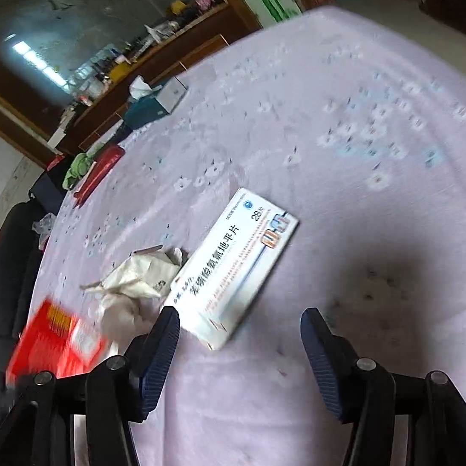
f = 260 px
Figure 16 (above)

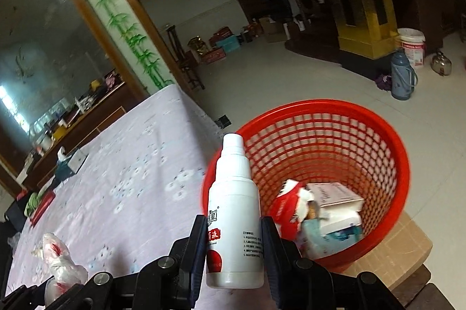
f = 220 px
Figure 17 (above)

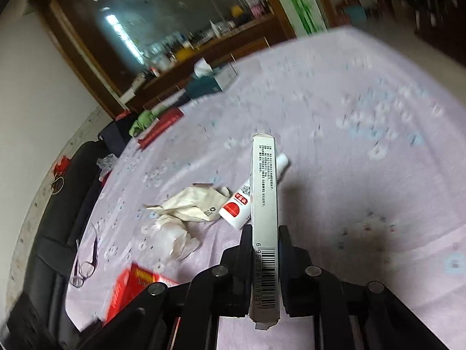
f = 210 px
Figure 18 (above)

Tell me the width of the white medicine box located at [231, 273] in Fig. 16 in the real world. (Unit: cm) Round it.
5 centimetres

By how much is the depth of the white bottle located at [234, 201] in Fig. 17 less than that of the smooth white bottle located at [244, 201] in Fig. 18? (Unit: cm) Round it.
10 centimetres

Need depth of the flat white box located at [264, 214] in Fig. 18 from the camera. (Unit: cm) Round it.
11 centimetres

